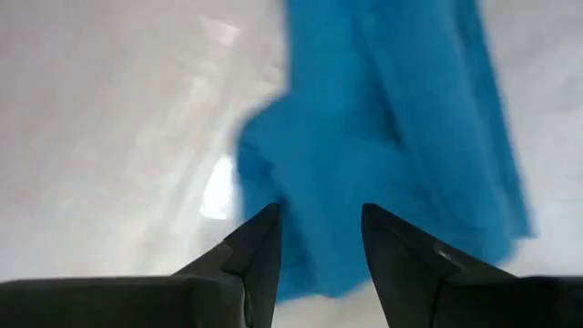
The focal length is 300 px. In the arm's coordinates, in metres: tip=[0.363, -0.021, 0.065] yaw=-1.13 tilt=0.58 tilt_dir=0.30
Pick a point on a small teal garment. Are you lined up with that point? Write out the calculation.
Small teal garment: at (381, 132)
Going straight down, the gripper lands at: (304, 224)
Offset right in the image: about 0.044 m
Offset up in the image: about 0.052 m
Image right, in the arm's axes = (cos(yaw), sin(yaw)) = (cos(-1.13), sin(-1.13)) = (0.427, -0.904)
Image up, in the arm's axes = (-sin(yaw), cos(yaw)) = (0.904, 0.427)
Move = offset right * image right + offset up * image up = 0.044 * (0.427, -0.904) + 0.052 * (0.904, 0.427) = (0.066, -0.018) m
New position = tip + move = (0.363, -0.021) + (0.066, -0.018) = (0.429, -0.039) m
Distance to move = sqrt(0.066^2 + (-0.018)^2) = 0.068 m
Lined up (within 0.02 m)? 0.068 >= 0.02, so no
